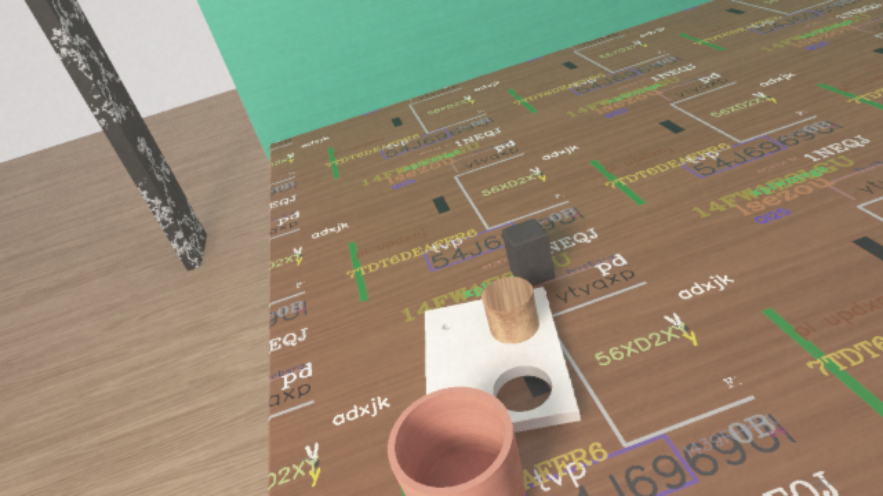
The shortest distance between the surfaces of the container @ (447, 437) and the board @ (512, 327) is 0.9 centimetres.
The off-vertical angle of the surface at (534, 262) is 0°.
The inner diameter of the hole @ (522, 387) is 3.5 centimetres.
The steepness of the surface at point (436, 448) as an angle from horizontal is 87°.
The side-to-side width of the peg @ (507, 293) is 3.3 centimetres.
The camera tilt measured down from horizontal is 34°.
